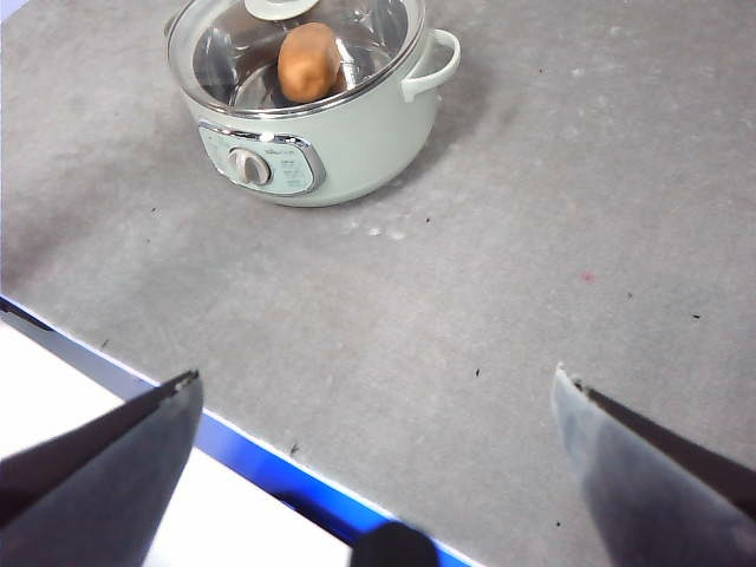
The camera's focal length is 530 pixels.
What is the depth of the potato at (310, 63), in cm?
54.7
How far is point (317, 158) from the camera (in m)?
0.466
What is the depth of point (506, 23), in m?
0.653
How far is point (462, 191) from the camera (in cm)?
53.6
